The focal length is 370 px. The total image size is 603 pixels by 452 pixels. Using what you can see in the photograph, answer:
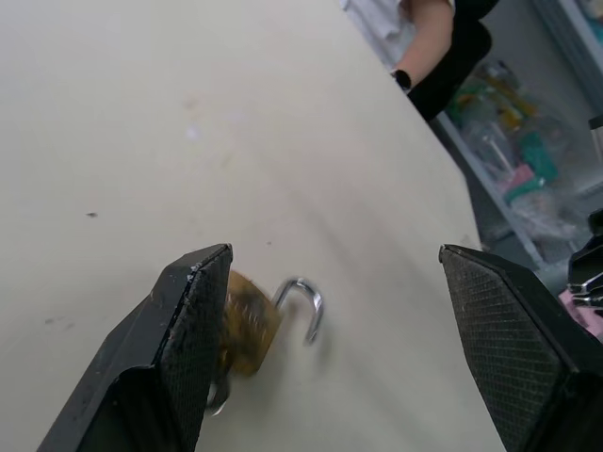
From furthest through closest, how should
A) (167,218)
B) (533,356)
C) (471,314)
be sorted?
(167,218)
(471,314)
(533,356)

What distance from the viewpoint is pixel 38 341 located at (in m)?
0.08

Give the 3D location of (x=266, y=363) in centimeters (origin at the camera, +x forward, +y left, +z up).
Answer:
(11.4, 1.1, -4.2)

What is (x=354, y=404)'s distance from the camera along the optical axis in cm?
13.4

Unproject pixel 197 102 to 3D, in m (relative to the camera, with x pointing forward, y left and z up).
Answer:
(0.165, 0.047, 0.056)

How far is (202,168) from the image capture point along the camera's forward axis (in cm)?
14.5

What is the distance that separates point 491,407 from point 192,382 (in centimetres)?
6.1

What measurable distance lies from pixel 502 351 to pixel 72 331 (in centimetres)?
8.9

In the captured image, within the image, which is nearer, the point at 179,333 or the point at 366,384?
the point at 179,333

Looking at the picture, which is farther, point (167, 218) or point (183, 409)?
point (167, 218)

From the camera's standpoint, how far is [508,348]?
0.230 feet

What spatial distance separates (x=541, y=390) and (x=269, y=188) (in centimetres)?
13.0

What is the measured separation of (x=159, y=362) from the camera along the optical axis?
0.06m

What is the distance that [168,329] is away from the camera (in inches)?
2.55

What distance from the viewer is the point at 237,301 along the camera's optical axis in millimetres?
109

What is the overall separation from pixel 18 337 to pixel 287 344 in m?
0.08

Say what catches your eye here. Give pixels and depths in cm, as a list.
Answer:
- padlock (249,326): 10.7 cm

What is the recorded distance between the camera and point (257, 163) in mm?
174
